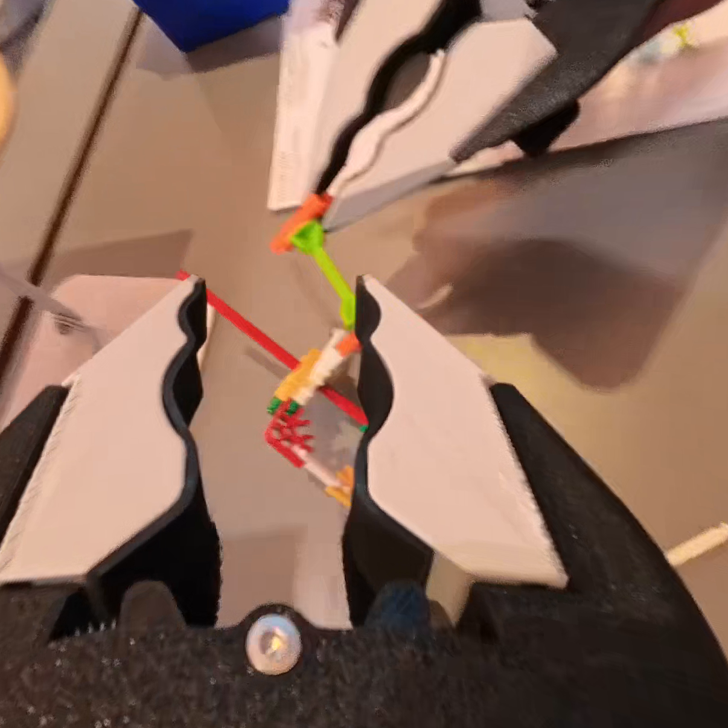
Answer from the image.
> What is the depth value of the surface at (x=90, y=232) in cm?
37.4
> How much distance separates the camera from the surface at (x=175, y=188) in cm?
35.8
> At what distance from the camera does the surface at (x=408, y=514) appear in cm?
7.2
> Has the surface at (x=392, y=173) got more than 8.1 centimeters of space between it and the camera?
yes
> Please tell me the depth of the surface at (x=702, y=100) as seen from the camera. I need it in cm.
26.4
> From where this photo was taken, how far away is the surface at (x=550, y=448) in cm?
8.6
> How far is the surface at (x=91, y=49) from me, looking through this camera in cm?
44.7
